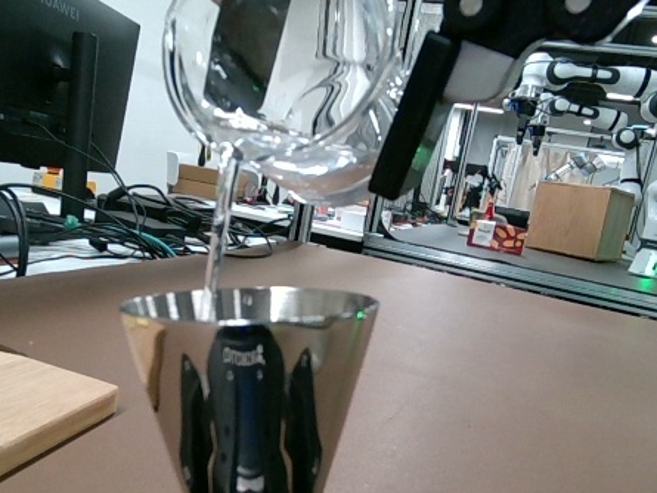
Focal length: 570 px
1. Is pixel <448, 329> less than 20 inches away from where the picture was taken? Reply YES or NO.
NO
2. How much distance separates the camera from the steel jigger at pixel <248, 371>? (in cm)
9.4 centimeters
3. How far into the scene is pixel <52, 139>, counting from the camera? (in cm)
100.7 centimeters
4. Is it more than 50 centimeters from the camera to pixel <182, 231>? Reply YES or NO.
YES
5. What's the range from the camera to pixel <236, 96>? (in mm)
268 millimeters
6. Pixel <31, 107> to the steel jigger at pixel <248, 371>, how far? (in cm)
101.1 centimeters
